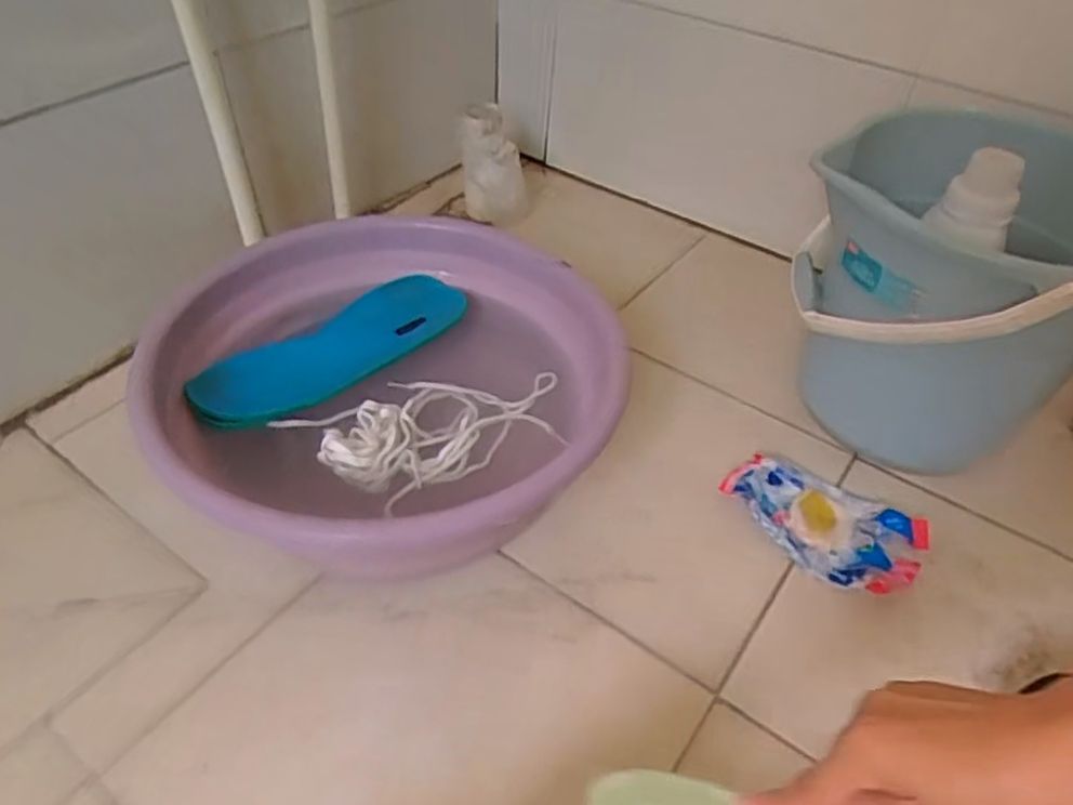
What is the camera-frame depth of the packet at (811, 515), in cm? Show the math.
Edge pixels: (720, 483), (920, 570)
Real span across the view ≈ 19.1 cm
Span in the image = √((920 − 720)² + (570 − 483)²) = 218 px
Focal length ≈ 750 px
Depth = focal length × real span ÷ span in the image = 750 × 19.1 ÷ 218 = 65.7 cm
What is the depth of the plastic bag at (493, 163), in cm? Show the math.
Edge pixels: (486, 102), (499, 225)
Real span across the view ≈ 15.8 cm
Span in the image = √((499 − 486)² + (225 − 102)²) = 124 px
Depth = focal length × real span ÷ span in the image = 750 × 15.8 ÷ 124 = 95.6 cm
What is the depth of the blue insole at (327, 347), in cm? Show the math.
Edge pixels: (197, 416), (463, 292)
Real span across the view ≈ 26.2 cm
Span in the image = √((463 − 197)² + (416 − 292)²) = 293 px
Depth = focal length × real span ÷ span in the image = 750 × 26.2 ÷ 293 = 67.1 cm
